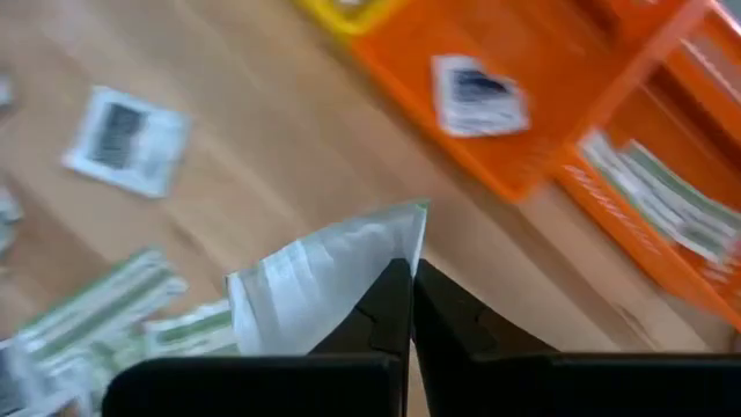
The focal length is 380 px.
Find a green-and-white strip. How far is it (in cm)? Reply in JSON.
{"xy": [193, 335], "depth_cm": 22.2}
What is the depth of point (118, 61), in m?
0.220
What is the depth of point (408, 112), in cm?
23.6
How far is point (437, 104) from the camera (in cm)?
23.4
